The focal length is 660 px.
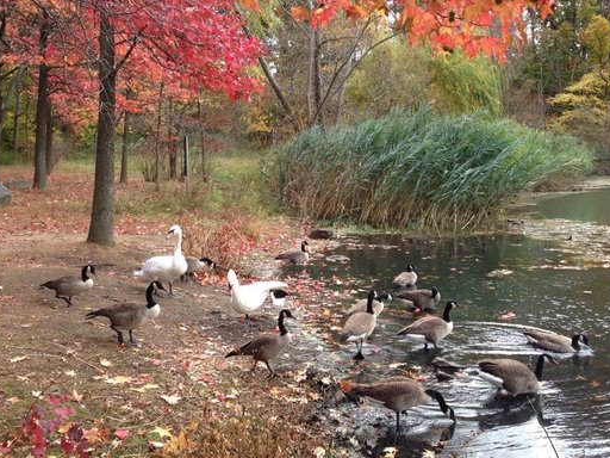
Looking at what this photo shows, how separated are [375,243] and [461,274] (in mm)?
4085

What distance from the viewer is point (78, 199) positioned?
2092cm

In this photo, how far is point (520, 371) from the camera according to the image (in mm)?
7097

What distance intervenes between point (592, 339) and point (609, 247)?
855cm

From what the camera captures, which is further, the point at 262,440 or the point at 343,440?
the point at 343,440

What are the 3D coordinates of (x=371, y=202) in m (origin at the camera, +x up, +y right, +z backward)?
(0.82, 2.01, -20.19)

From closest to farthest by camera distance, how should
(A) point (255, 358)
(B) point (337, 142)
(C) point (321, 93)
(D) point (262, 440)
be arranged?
(D) point (262, 440), (A) point (255, 358), (B) point (337, 142), (C) point (321, 93)

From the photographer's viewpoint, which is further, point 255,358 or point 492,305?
point 492,305

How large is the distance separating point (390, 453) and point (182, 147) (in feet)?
78.2

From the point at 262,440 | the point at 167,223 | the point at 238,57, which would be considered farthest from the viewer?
the point at 167,223

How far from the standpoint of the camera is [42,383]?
5.73m

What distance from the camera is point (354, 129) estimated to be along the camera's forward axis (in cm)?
2091

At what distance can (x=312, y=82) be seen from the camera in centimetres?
2997

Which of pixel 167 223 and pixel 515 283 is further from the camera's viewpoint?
pixel 167 223

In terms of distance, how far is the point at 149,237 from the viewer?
14.3m

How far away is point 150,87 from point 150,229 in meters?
9.56

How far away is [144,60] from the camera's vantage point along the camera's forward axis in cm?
1168

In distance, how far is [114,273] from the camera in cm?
1029

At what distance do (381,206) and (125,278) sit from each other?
441 inches

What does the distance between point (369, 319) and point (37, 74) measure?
20171 millimetres

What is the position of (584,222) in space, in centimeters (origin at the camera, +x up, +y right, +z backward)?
(22, 929, -2198)

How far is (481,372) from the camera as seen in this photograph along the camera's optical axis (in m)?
7.32

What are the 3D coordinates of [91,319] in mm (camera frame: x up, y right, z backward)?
(-1046, -2486, -7734)
